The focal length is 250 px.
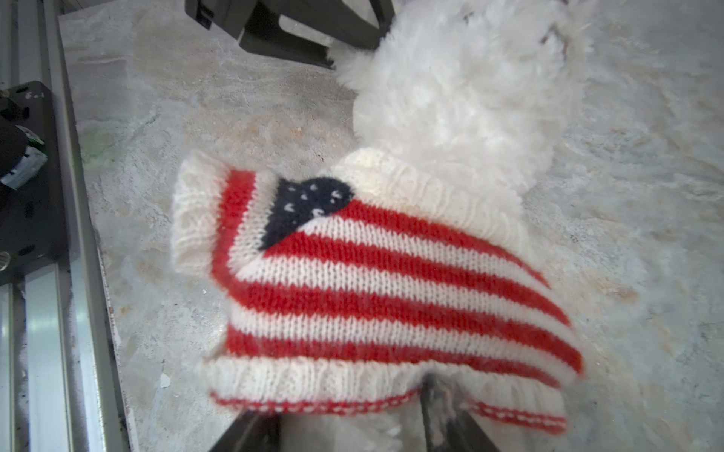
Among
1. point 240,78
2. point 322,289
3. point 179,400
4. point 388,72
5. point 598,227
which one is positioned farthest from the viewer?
point 240,78

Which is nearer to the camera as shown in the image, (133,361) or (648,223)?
(133,361)

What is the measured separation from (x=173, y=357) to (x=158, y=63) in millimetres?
298

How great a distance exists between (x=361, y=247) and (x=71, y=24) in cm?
48.5

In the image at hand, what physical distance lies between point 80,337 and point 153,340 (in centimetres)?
5.0

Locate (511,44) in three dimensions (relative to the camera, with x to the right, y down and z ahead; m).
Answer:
(0.070, -0.080, 0.110)

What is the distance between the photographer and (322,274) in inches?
3.16

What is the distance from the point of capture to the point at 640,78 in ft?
0.859

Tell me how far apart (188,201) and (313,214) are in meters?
0.038

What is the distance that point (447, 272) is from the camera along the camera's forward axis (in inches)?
3.61

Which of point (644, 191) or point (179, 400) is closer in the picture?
point (179, 400)

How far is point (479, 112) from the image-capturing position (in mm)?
118

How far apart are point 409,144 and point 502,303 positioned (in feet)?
0.251

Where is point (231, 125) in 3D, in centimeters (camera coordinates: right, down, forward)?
(-11.3, -10.7, 24.6)

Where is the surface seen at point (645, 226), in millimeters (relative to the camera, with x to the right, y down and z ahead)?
(231, -13, 198)

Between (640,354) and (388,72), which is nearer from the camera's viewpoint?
(388,72)

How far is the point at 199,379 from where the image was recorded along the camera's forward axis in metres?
0.164

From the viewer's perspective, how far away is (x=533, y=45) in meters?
0.109

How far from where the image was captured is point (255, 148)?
0.770 feet

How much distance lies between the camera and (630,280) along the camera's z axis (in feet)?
0.598

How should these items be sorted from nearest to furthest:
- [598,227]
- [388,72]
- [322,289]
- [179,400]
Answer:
[322,289]
[388,72]
[179,400]
[598,227]

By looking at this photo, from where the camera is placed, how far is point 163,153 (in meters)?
0.235

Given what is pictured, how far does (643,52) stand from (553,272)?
0.287 meters
